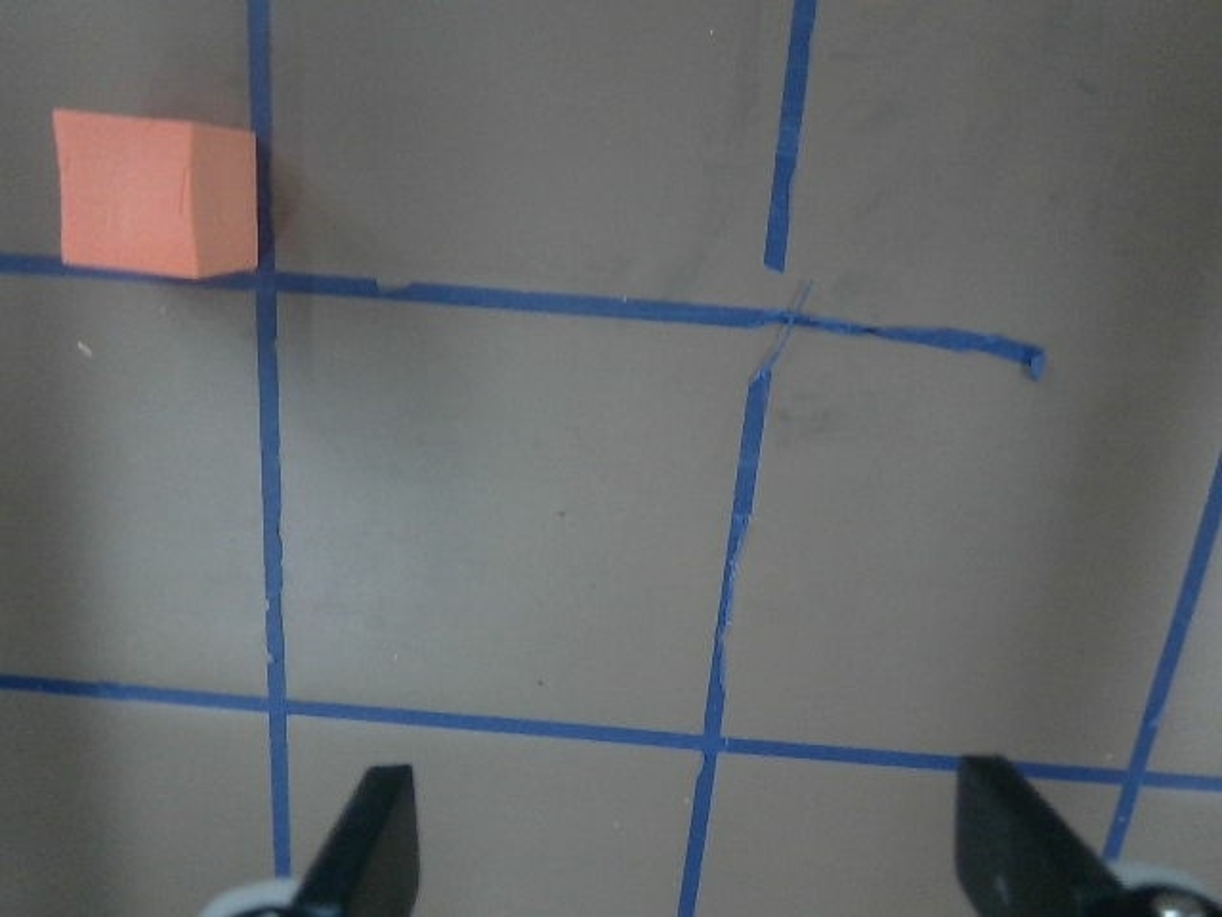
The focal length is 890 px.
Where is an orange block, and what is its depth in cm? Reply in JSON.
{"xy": [155, 190], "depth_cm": 36.2}
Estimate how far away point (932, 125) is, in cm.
40.1
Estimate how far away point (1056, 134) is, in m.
0.400
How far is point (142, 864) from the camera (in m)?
0.535
